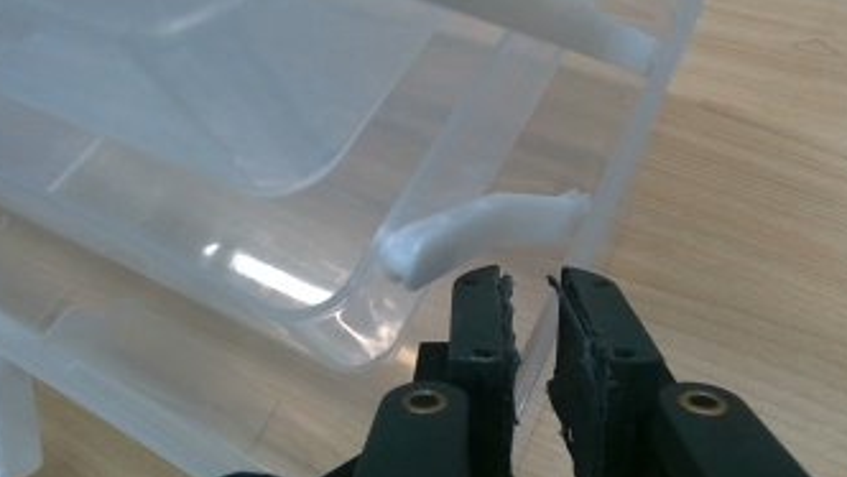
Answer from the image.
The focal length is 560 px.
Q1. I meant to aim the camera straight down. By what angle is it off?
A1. 35°

